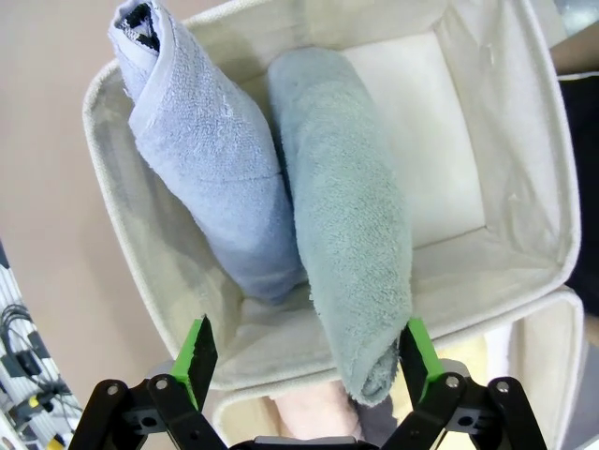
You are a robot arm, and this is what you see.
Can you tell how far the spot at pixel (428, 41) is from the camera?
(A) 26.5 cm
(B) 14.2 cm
A

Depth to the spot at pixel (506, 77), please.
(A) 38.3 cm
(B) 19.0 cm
B

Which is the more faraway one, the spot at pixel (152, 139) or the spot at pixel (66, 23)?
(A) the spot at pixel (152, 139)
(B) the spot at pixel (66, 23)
B

